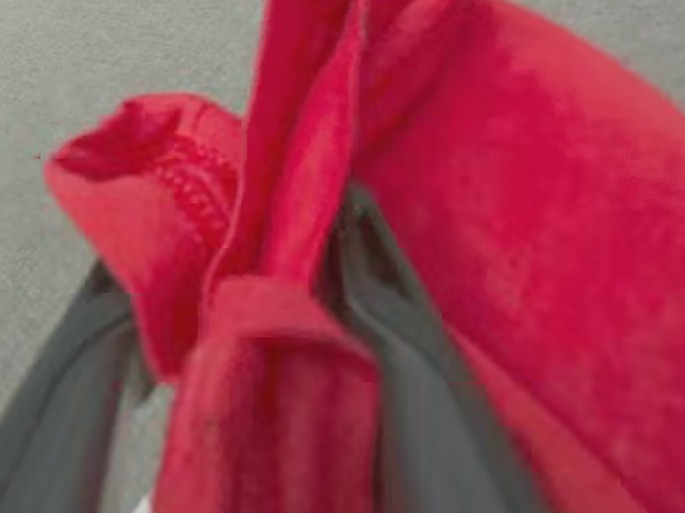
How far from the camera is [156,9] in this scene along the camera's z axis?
12.01 inches

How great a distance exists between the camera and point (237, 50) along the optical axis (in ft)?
0.841

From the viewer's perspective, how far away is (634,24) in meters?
0.198

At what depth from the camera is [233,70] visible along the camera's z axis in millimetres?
248
